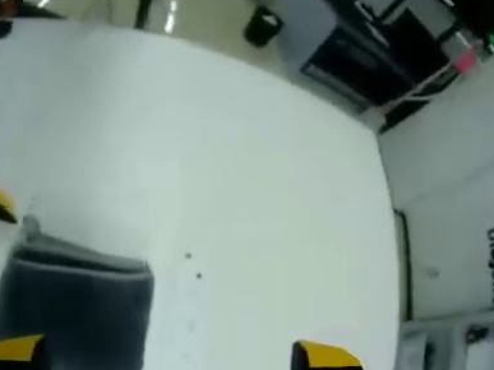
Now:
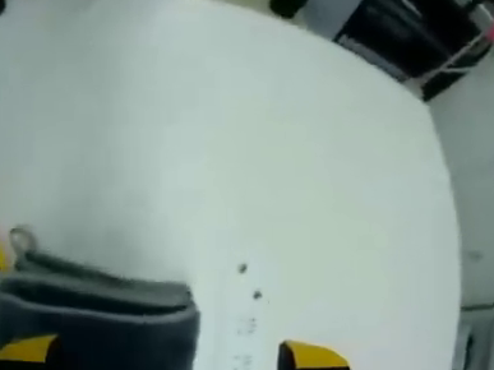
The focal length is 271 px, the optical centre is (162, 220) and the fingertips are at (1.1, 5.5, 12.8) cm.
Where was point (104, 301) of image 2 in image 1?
[88, 263]
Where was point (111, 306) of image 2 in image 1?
[93, 266]
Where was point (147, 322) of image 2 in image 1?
[116, 277]
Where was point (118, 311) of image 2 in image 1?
[97, 268]
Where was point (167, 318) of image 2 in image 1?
[130, 275]
